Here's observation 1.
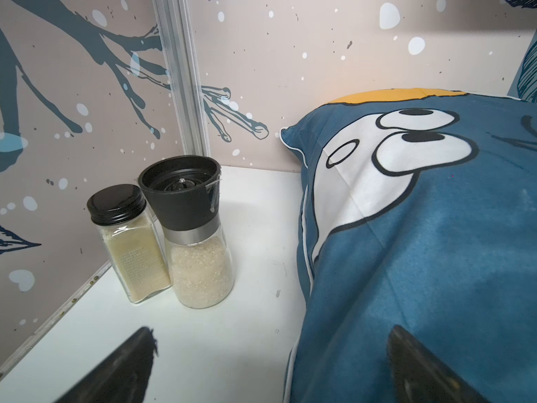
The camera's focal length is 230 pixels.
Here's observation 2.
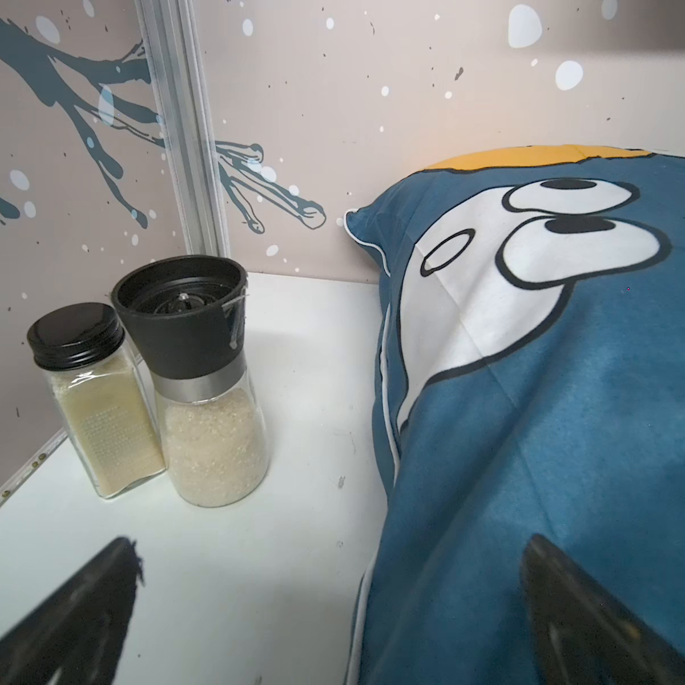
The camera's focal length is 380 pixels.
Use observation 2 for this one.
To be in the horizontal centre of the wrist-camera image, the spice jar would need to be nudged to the right.
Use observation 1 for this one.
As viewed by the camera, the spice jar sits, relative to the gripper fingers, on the left.
